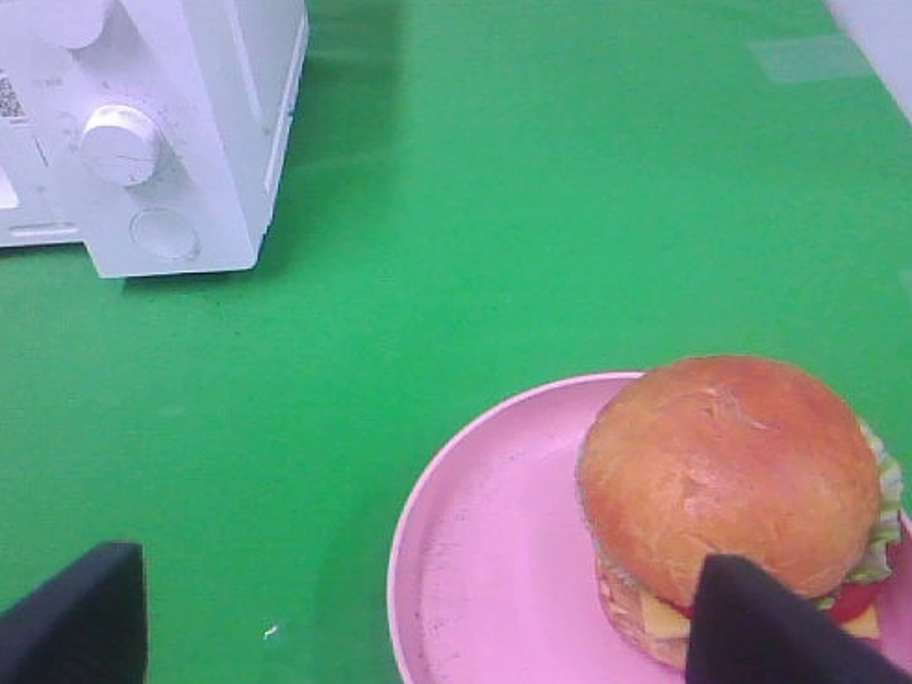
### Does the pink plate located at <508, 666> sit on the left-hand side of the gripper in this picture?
No.

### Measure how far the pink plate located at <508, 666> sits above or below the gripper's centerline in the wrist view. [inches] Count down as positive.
6.3

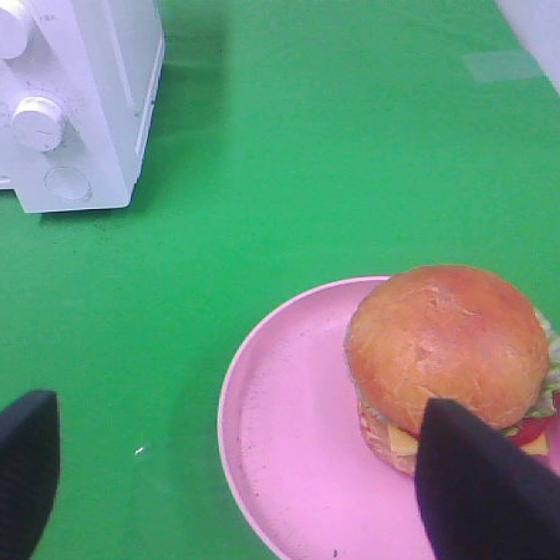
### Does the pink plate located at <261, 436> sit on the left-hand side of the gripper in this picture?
No.

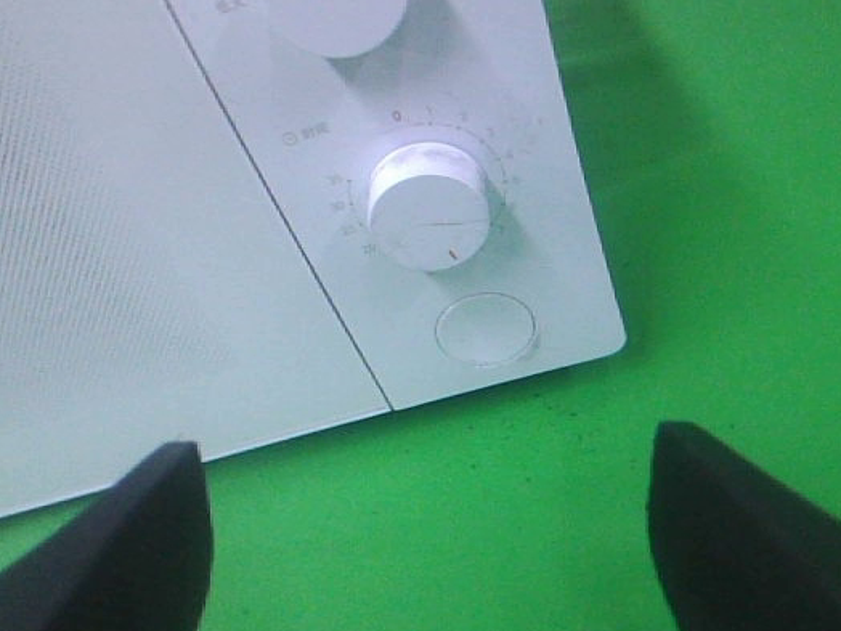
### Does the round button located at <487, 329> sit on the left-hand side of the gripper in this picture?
No.

